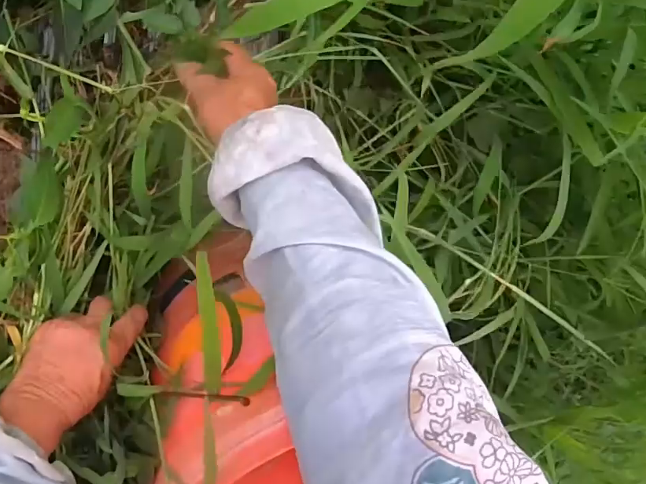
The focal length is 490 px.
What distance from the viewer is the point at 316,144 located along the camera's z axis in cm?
28.8

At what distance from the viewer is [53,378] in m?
0.32

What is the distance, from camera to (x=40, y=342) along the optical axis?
33.7cm

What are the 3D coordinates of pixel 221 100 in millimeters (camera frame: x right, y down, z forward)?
(-69, -102, 329)

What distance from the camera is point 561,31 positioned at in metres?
0.24

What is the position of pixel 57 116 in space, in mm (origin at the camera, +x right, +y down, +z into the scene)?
(-153, -78, 248)

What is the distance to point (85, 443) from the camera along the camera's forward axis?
0.38 m

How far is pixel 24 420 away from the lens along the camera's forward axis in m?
0.29

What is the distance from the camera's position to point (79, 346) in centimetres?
34.8

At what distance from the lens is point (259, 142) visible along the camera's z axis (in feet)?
0.94

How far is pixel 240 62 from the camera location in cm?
35.3

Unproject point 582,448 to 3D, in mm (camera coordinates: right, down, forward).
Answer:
(266, 188, 392)
